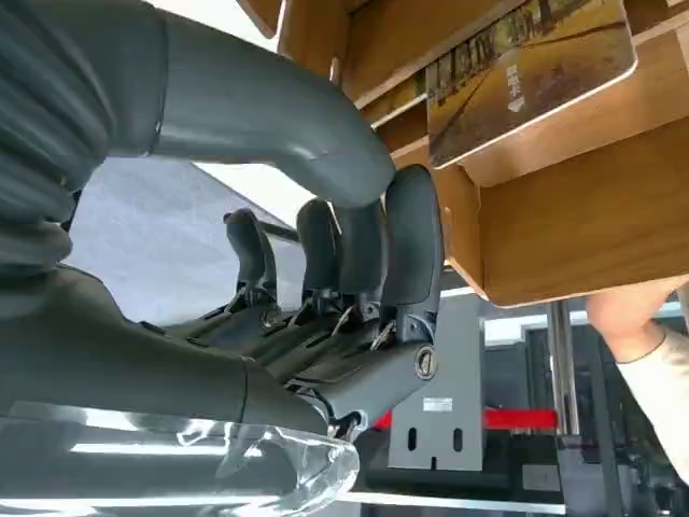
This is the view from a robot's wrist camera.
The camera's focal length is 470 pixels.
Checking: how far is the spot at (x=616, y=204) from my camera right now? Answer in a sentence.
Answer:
In this image, the depth of the spot at (x=616, y=204) is roughly 172mm.
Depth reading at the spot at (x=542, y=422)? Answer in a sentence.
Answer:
Seen from the camera, the spot at (x=542, y=422) lies at a depth of 1175mm.
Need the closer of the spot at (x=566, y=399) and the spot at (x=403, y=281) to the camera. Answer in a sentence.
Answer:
For the spot at (x=566, y=399) versus the spot at (x=403, y=281), closer to the camera is the spot at (x=403, y=281).
